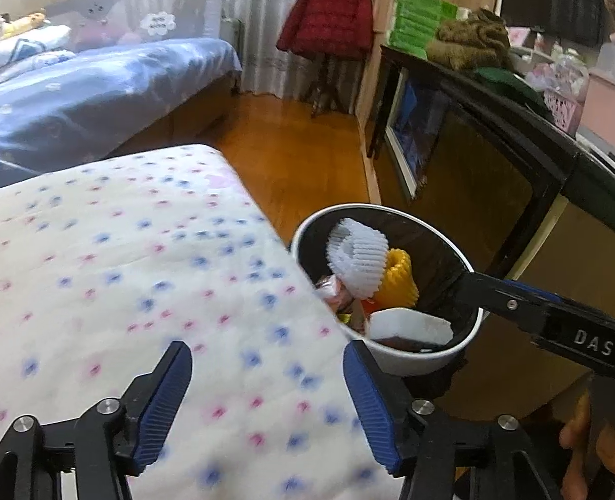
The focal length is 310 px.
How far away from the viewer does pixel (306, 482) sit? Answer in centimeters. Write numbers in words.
Twelve centimetres.

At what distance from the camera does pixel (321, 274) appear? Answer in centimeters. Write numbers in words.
Thirty-five centimetres.

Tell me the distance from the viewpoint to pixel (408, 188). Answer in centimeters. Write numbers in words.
Eighty-two centimetres.

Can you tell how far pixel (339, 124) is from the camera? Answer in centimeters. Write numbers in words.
Two hundred six centimetres.

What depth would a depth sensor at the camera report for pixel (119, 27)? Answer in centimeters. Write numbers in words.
One hundred thirty-eight centimetres.

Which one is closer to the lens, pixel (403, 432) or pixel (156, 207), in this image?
Pixel (403, 432).

